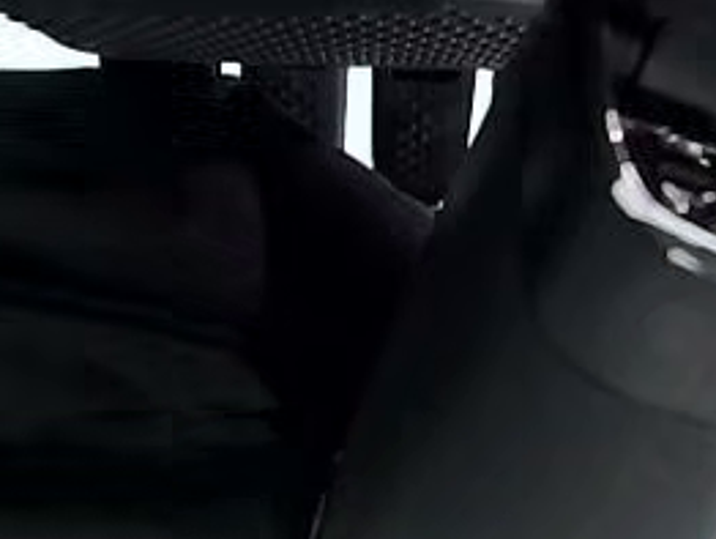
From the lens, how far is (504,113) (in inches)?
2.70

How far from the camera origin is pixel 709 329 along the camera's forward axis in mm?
58

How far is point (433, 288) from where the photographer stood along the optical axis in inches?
2.98

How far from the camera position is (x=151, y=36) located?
0.273 feet

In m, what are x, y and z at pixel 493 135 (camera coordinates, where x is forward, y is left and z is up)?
(0.069, -0.011, 0.011)

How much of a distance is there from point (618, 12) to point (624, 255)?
17mm

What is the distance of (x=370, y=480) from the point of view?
8.5 centimetres

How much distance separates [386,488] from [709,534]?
0.029m

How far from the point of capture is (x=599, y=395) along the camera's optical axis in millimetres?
65

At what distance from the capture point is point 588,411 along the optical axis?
0.217ft

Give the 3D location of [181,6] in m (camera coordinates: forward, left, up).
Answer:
(0.071, 0.015, 0.023)

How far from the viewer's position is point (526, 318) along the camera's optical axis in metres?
0.065

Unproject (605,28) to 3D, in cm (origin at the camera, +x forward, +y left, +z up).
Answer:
(5.7, -1.7, 1.7)

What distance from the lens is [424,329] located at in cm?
7.7
